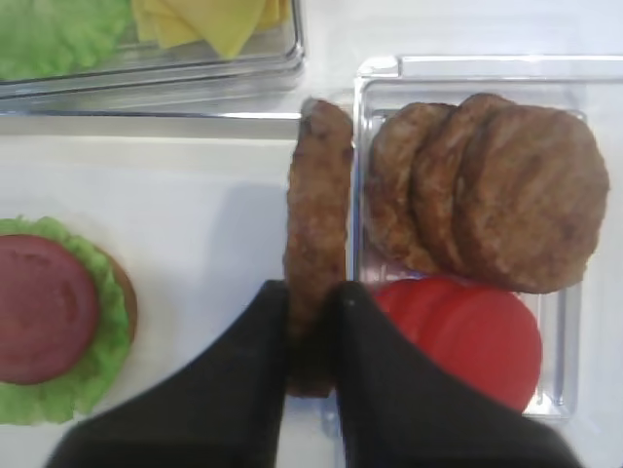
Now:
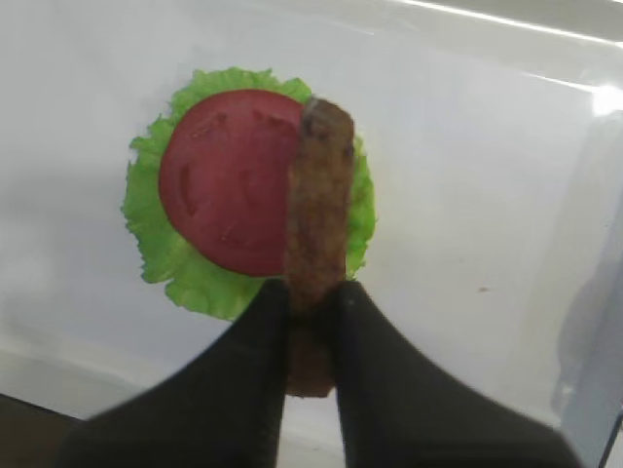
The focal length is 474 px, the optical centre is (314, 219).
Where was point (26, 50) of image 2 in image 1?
out of view
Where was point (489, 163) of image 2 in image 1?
[215, 249]
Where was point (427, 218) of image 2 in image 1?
[180, 302]
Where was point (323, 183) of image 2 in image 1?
moved
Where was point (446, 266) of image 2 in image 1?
[204, 337]
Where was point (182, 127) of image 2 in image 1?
out of view
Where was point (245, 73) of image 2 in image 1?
[3, 223]
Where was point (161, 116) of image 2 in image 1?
out of view
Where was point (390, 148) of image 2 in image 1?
[138, 254]
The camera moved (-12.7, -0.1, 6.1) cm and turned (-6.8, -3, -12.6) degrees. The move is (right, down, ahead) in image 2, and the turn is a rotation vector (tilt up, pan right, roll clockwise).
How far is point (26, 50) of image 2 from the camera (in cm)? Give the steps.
In image 1: out of view, so can't triangulate
Estimated depth ≈ 24.9 cm
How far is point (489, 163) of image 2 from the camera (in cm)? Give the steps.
In image 1: (215, 249)
Lens distortion: small
Corrected for the turn = (215, 249) rotated by (6.8, 3, 12.6) degrees = (242, 174)
Parallax in x = 242 - 489 = -247 px
Pixels from centre = 242 - 314 = -72 px
Depth = (focal length · move right - pixels from centre · move ahead) / parallax = (474 · (-12.7) - (-72) · 6.1) / (-247) = (-6019.8 - (-439.2)) / (-247) = -5580.6 / (-247) = 22.6 cm
